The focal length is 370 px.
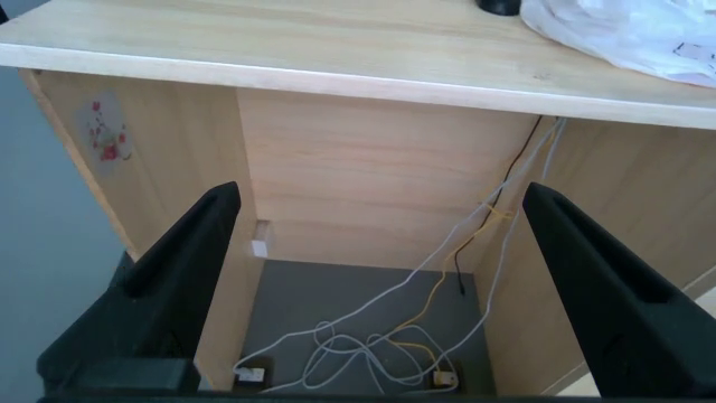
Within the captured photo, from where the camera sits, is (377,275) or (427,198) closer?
(427,198)

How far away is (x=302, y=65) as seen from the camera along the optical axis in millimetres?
287

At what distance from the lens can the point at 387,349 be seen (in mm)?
1134

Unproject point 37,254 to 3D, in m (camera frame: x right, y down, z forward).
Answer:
(-0.870, 0.126, 1.020)

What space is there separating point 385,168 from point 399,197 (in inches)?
4.60

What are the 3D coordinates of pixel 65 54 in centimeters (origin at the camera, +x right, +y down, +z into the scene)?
(-21.5, -11.4, 27.6)

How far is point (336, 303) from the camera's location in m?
1.213

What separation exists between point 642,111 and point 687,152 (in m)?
0.359

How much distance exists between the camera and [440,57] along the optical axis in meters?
0.323

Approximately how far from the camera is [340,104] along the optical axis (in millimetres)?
871

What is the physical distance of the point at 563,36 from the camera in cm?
37.1

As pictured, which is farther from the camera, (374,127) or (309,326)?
(309,326)

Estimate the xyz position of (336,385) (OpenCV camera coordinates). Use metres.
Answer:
(-0.058, 0.506, 1.068)

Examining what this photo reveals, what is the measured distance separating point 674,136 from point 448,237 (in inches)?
26.84

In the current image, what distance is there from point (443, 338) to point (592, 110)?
0.998 meters

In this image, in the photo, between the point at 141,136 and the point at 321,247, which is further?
the point at 321,247

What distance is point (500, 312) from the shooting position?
1.090 metres

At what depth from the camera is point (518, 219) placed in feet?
3.365

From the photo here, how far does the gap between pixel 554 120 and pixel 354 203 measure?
554mm

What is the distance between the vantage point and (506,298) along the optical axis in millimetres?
1063

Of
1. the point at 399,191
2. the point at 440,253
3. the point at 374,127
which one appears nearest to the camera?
the point at 374,127

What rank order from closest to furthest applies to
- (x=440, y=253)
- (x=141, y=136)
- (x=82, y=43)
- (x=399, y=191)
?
(x=82, y=43), (x=141, y=136), (x=399, y=191), (x=440, y=253)

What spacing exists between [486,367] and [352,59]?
43.03 inches
